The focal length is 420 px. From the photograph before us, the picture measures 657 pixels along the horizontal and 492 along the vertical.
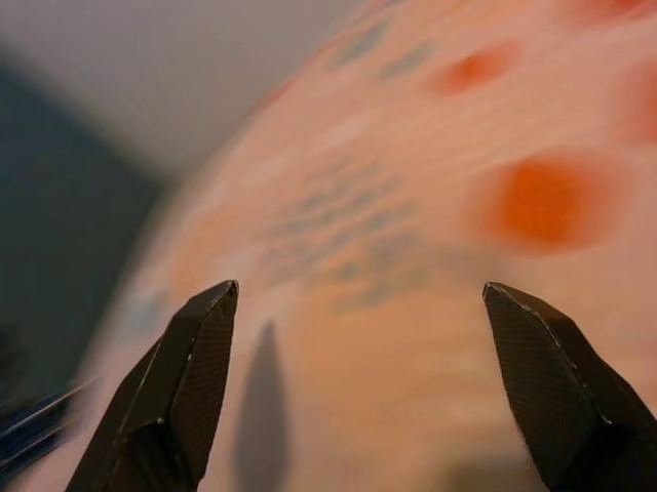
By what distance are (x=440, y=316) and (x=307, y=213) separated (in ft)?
0.28

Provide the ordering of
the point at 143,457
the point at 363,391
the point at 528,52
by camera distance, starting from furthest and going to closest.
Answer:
the point at 528,52 → the point at 363,391 → the point at 143,457

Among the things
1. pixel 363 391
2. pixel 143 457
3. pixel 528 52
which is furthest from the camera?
pixel 528 52

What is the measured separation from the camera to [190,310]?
90 mm

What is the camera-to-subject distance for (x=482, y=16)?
7.55 inches

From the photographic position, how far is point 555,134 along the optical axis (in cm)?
13.1

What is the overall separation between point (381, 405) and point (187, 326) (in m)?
0.06

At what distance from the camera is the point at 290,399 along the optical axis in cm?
12.4

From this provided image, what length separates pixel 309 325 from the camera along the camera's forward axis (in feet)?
0.45

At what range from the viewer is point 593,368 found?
0.236 feet

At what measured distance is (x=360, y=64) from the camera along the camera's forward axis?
0.23 metres

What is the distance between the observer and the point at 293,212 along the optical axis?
19.0 centimetres

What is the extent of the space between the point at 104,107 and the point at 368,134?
3.031 ft

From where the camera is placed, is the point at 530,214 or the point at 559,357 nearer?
the point at 559,357

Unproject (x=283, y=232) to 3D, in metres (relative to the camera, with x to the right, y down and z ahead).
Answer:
(-0.021, -0.003, 0.185)

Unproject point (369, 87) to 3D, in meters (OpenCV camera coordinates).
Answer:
(0.020, -0.079, 0.212)

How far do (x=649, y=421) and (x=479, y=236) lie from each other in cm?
6.6

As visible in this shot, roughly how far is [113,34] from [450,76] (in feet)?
3.04

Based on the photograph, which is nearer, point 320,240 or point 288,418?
point 288,418

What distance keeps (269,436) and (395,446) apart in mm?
39

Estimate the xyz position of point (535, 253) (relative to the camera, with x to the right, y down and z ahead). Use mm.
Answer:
(57, 4, 113)

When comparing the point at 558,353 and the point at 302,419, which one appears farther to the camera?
the point at 302,419

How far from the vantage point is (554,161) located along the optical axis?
0.12m
